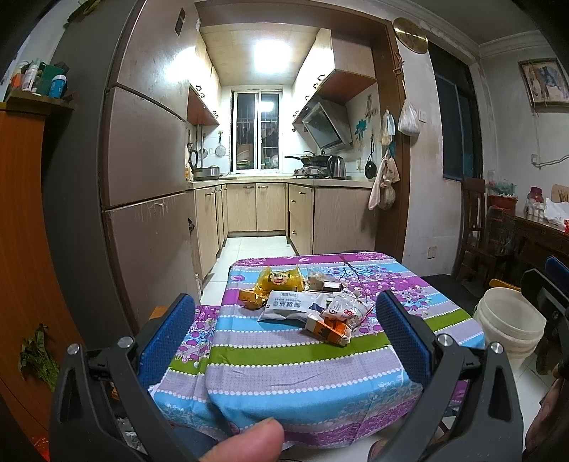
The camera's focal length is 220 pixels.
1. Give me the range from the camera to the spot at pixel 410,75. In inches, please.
41.0 in
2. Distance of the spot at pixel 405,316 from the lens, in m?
0.084 m
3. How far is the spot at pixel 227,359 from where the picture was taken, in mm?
319 mm
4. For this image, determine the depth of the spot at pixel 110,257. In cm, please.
44.8 cm
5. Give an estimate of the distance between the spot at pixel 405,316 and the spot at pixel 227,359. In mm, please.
332 mm
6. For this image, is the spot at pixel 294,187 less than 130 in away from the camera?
Yes
